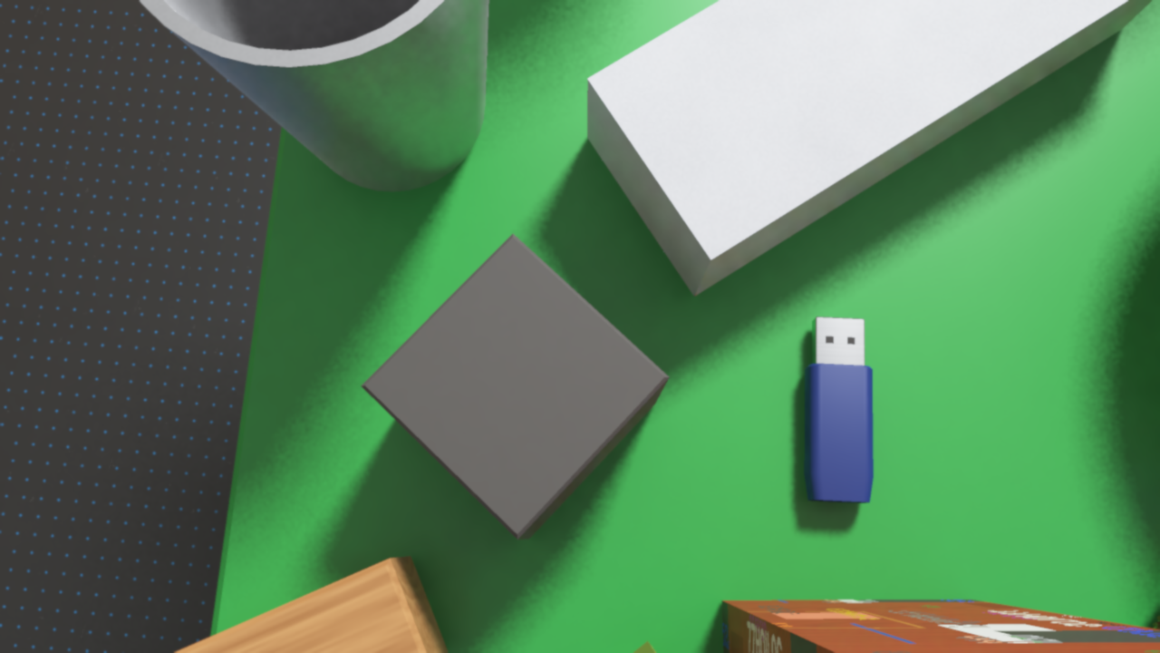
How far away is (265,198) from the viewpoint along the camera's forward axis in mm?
1076

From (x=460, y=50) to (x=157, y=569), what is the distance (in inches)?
36.82

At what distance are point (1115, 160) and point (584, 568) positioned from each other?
17.3 centimetres

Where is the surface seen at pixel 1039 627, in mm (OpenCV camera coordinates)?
(76, 50, 169)

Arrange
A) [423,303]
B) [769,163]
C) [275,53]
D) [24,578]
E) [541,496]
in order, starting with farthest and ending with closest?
1. [24,578]
2. [423,303]
3. [769,163]
4. [541,496]
5. [275,53]

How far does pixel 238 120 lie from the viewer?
109.4 cm

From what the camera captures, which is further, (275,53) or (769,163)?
(769,163)

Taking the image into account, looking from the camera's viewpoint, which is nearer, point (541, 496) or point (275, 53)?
point (275, 53)

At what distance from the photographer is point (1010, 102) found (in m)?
0.269

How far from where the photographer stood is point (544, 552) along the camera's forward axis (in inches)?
9.70

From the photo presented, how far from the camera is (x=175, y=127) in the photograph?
109.3cm

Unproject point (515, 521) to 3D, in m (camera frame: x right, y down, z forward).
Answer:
(-0.013, 0.039, 0.204)

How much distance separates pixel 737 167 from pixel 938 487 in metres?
0.094

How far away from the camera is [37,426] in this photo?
40.49 inches

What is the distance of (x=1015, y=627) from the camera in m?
0.169

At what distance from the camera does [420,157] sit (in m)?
0.241

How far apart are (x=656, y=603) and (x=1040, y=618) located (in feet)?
0.292
